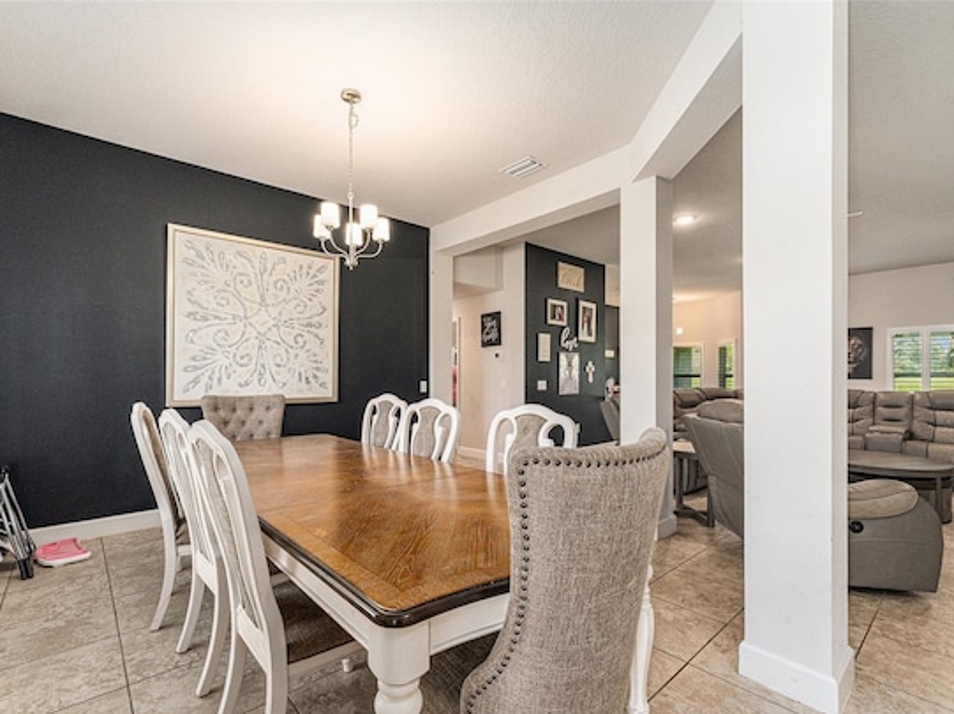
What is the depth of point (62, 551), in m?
2.863
